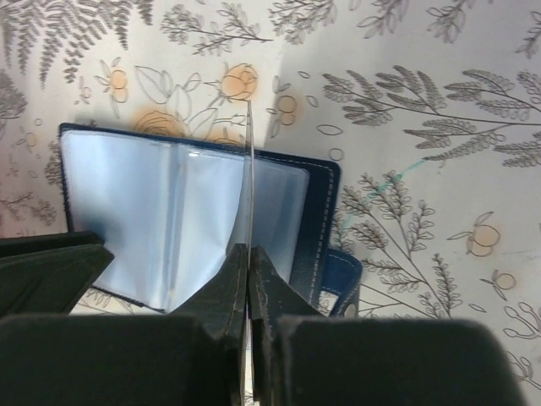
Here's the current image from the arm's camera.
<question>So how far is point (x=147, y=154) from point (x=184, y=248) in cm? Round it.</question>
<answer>They're about 5 cm apart.</answer>
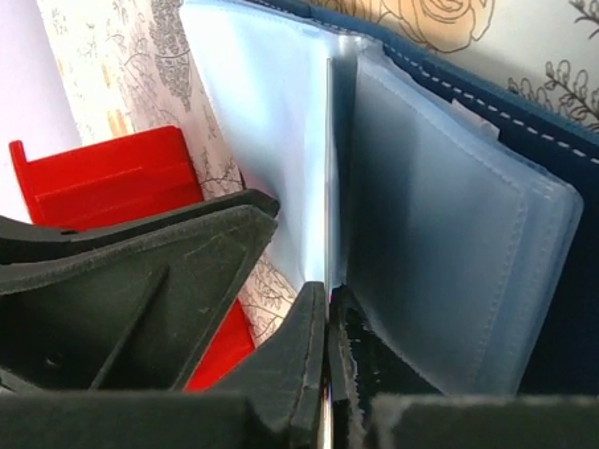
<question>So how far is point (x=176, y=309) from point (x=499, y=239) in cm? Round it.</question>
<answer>They're about 12 cm apart.</answer>
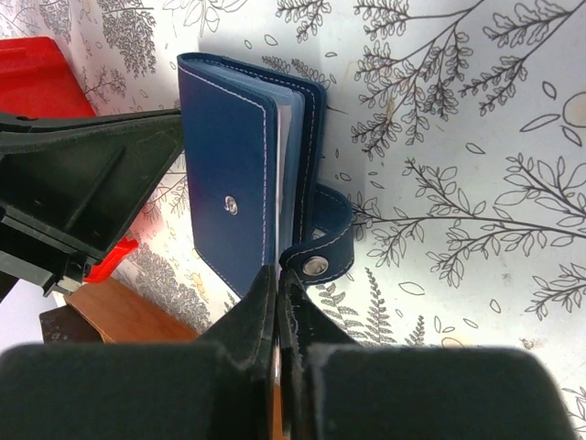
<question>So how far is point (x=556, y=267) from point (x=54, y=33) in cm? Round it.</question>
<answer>They're about 34 cm apart.</answer>
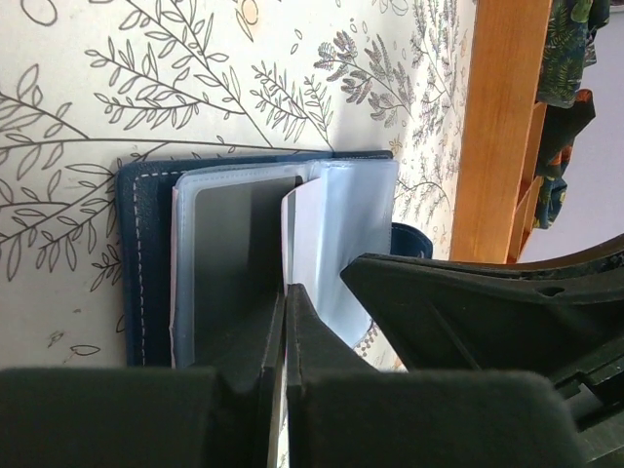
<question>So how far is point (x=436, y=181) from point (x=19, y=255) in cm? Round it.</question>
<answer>They're about 29 cm apart.</answer>
